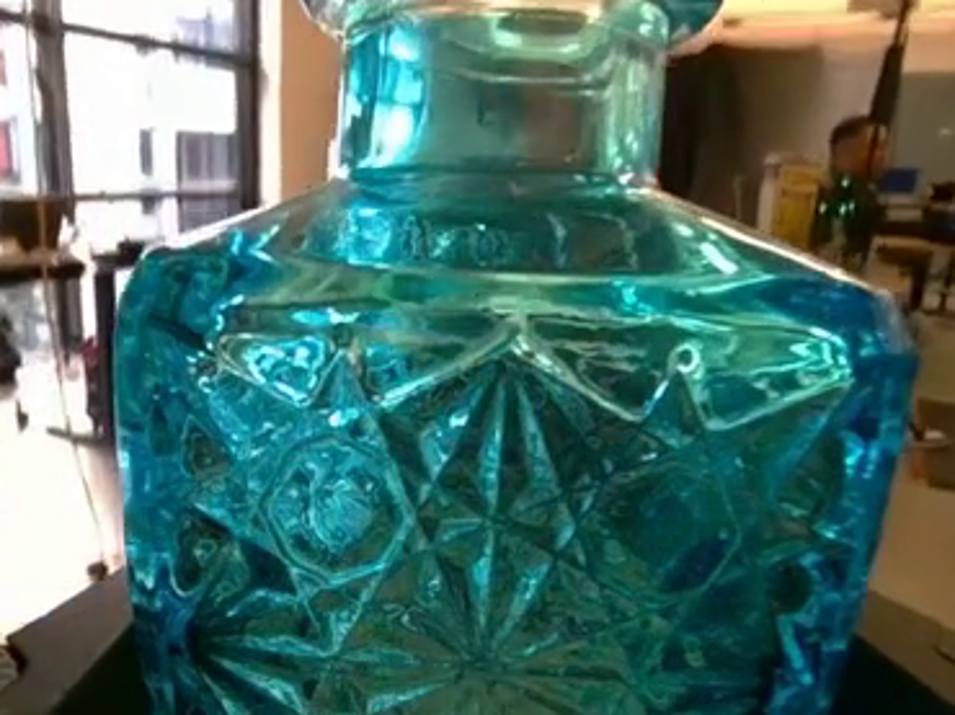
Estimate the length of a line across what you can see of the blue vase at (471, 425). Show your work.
True size ~ 6.7 cm
Opposite edges: (120, 425), (904, 425)
Apparent size = 904 - 120 = 784 px
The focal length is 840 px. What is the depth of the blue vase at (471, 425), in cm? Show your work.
Depth = focal length * true size / apparent size = 840 * 6.7 / 784 = 7.2 cm
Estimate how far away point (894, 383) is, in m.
0.07
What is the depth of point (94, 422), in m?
3.41
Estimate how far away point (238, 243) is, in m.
0.08
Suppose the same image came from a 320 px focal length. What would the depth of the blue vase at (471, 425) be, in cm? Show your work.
Depth = focal length * true size / apparent size = 320 * 6.7 / 784 = 2.7 cm
